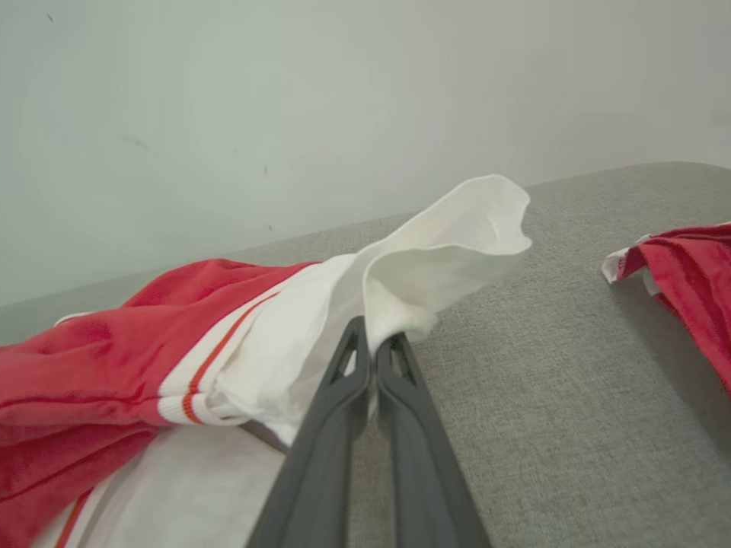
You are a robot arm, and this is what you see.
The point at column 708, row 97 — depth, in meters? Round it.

It's 0.53 meters away.

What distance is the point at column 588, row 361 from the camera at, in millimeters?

About 162 millimeters from the camera.

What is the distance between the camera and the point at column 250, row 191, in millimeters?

About 585 millimeters from the camera.

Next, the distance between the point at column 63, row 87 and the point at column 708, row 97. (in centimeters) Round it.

Roughly 89 centimeters.

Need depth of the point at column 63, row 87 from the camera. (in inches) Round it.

It's roughly 20 inches from the lens.

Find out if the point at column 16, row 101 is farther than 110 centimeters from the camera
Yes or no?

no

